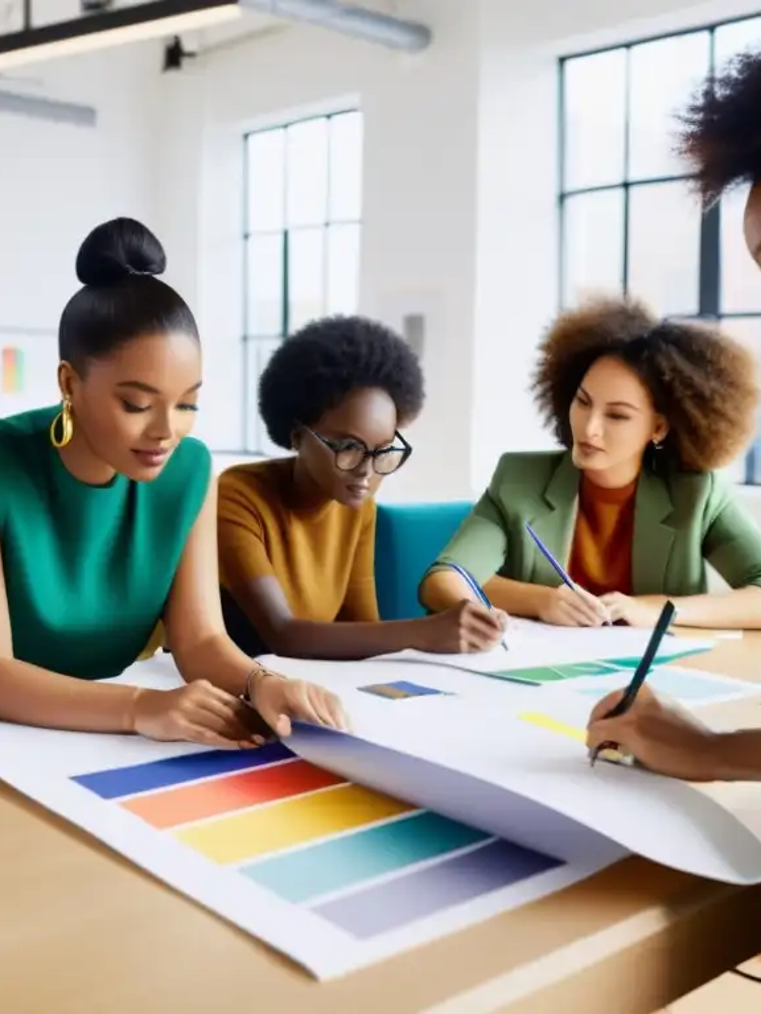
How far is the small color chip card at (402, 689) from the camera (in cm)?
148.5
